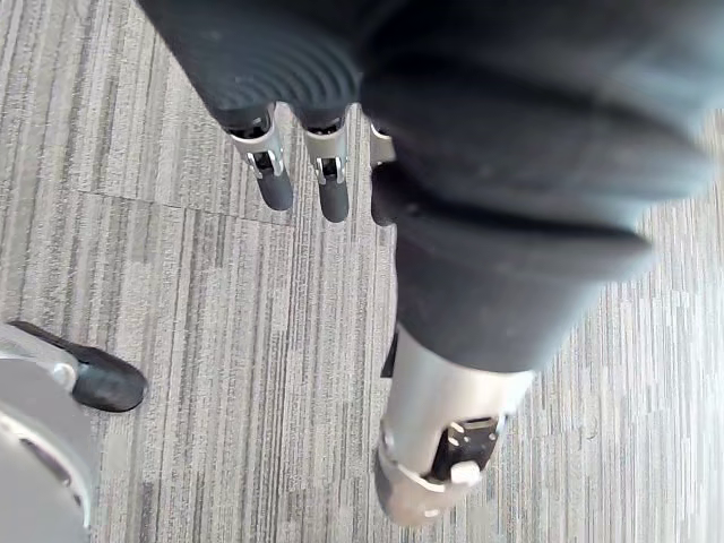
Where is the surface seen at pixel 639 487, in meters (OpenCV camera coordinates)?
(0.977, 0.758, 1.258)

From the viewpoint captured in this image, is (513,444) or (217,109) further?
(513,444)

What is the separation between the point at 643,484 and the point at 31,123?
6.326 ft

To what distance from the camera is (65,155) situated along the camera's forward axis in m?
0.462

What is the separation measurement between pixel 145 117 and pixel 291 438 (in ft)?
1.850

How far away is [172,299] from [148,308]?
33mm

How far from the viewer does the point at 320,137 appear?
0.404 feet

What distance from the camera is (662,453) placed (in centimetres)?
137.0

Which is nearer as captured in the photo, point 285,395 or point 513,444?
point 285,395

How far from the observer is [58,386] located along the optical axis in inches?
9.78

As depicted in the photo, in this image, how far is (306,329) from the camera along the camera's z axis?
63.5 cm

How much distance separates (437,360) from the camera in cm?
7.2

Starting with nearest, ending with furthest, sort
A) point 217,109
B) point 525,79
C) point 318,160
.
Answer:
point 525,79, point 217,109, point 318,160

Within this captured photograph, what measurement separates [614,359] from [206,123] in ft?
4.600

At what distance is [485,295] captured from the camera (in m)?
0.059

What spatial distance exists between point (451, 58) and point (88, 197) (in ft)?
1.955

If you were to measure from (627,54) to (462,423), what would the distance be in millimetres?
70

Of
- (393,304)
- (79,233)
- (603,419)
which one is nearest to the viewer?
(79,233)

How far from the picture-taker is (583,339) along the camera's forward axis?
1.117 m

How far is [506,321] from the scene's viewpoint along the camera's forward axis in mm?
62

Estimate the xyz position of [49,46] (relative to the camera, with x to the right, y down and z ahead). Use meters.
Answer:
(-0.438, -0.316, 0.457)

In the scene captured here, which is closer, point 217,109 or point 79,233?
point 217,109

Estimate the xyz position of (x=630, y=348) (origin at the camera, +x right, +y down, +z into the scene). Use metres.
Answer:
(0.958, 0.255, 1.285)
